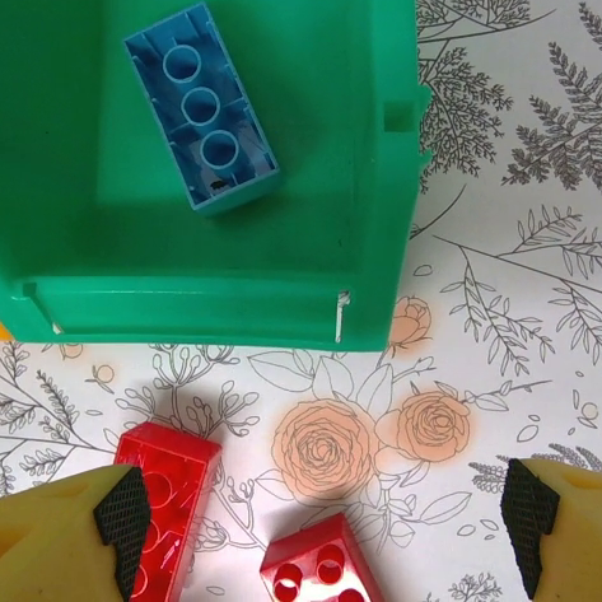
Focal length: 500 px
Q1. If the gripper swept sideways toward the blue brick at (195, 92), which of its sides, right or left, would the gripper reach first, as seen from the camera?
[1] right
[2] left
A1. [1] right

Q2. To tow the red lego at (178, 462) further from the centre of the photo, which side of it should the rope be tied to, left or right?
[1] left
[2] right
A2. [1] left

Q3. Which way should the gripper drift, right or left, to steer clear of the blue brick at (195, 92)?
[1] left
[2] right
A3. [2] right

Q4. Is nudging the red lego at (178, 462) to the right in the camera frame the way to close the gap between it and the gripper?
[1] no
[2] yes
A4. [2] yes

